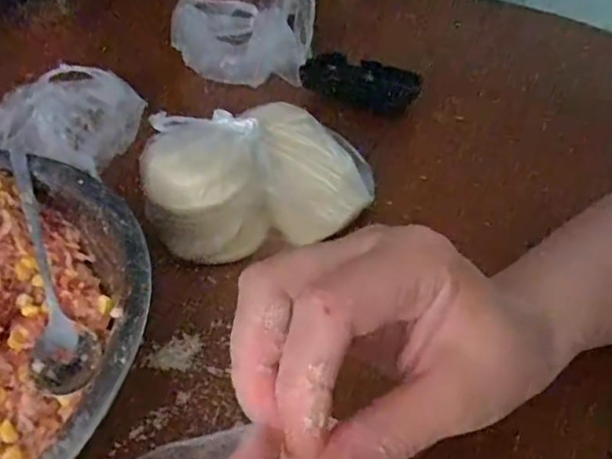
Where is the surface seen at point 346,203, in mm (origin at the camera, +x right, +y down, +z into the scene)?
(27, -18, 396)

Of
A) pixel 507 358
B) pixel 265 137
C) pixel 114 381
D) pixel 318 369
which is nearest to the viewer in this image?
pixel 318 369

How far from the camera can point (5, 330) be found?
0.292m

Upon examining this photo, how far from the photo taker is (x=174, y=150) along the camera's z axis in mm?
379

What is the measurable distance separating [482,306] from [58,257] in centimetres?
24.2

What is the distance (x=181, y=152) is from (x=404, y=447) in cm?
25.7

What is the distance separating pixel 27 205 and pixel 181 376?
130 millimetres

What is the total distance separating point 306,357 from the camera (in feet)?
0.534

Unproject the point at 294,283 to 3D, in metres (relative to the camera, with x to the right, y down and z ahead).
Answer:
(-0.004, 0.017, 0.186)

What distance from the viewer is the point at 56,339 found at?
0.959 ft

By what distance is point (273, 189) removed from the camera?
0.385 metres

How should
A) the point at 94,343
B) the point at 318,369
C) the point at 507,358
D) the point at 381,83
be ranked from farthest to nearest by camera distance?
1. the point at 381,83
2. the point at 94,343
3. the point at 507,358
4. the point at 318,369

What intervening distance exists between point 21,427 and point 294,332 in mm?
166

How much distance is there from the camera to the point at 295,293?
18.4 centimetres

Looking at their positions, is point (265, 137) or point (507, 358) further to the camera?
point (265, 137)

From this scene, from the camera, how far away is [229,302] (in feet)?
1.191

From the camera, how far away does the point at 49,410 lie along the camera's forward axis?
10.48 inches

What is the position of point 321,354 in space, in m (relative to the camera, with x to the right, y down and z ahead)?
(0.004, 0.034, 0.162)

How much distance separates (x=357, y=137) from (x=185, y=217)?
281 mm

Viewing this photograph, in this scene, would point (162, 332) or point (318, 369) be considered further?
point (162, 332)

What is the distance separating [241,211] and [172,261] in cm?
5.5

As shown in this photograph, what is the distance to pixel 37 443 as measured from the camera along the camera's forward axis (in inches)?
10.16

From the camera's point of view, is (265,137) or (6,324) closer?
(6,324)
